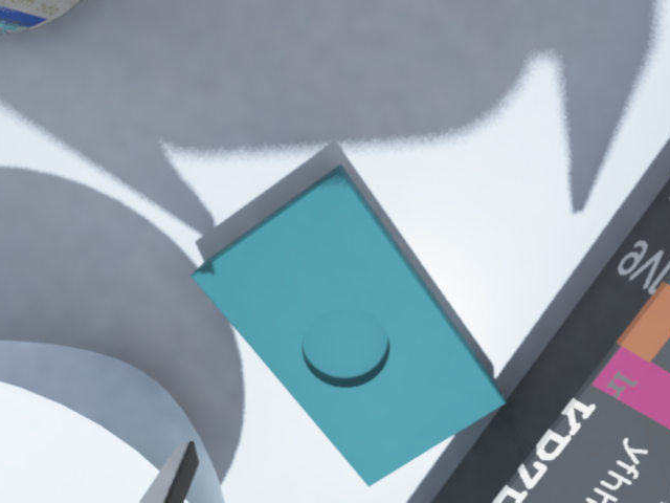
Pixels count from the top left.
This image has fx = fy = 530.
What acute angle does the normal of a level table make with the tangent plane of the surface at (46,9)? Roughly 0 deg
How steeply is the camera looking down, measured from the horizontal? Roughly 75 deg
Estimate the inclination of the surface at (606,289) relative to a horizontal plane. Roughly 90 deg
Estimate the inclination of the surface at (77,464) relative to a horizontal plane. Roughly 0 deg
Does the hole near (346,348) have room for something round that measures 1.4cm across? Yes
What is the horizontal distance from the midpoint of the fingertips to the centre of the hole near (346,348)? Roughly 1.9cm
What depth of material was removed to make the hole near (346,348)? Roughly 0.3cm
